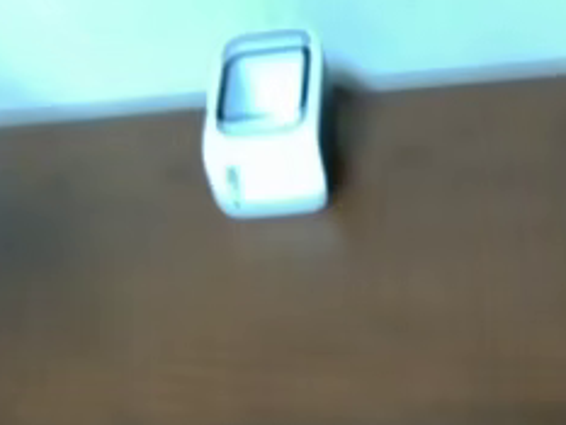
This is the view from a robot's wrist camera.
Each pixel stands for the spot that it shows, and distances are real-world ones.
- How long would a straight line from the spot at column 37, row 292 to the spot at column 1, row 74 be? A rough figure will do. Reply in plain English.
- The distance of the spot at column 37, row 292 from the spot at column 1, row 74 is about 28 centimeters.
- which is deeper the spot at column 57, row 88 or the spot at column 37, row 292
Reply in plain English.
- Seen from the camera, of the spot at column 57, row 88 and the spot at column 37, row 292 the further one is the spot at column 57, row 88.
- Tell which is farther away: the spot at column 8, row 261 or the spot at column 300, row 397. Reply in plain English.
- Of the spot at column 8, row 261 and the spot at column 300, row 397, the more remote from the camera is the spot at column 8, row 261.
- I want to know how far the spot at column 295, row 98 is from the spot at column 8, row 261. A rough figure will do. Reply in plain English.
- The straight-line distance between the spot at column 295, row 98 and the spot at column 8, row 261 is 26 centimeters.
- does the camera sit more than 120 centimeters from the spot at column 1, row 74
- no
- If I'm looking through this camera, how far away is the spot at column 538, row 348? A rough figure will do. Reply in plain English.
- From the viewpoint of this photo, the spot at column 538, row 348 is 46 centimeters away.
